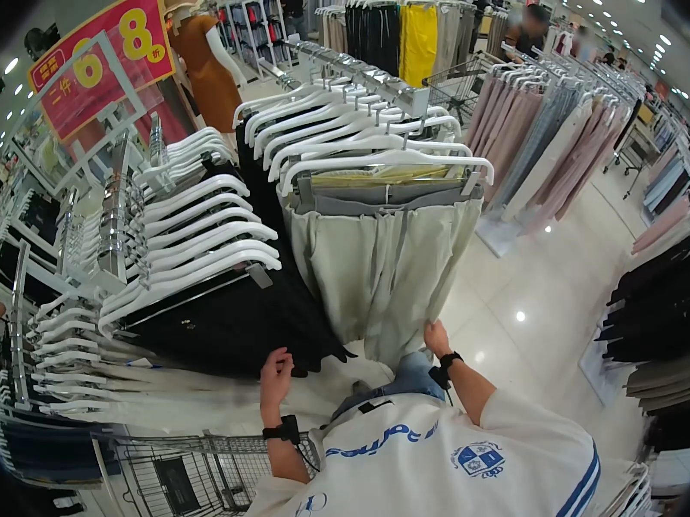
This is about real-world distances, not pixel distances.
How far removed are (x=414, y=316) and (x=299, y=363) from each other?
0.48 m

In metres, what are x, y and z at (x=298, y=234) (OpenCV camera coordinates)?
(-0.083, -0.043, 0.473)

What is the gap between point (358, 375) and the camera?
1426 mm

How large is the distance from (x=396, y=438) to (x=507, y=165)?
150.4cm

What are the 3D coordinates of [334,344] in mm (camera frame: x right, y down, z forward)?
(-39, 312, 935)

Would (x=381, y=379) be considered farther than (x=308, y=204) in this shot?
Yes

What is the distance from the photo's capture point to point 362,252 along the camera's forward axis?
55.9 cm

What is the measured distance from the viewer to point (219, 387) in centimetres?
61.5

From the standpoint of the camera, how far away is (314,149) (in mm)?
386

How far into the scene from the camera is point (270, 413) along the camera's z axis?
0.45 meters

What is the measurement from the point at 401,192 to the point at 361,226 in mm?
101

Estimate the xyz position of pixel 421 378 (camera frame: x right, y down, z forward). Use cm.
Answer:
(22.1, 35.2, 69.6)

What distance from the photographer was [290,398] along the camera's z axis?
119.8 cm

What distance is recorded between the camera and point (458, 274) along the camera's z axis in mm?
1592

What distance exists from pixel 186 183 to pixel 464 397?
2.453 feet

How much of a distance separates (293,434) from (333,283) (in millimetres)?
362

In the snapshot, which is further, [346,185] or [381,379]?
[381,379]

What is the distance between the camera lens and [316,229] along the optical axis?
468 mm

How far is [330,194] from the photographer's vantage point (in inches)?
16.31

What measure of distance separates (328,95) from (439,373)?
0.67m
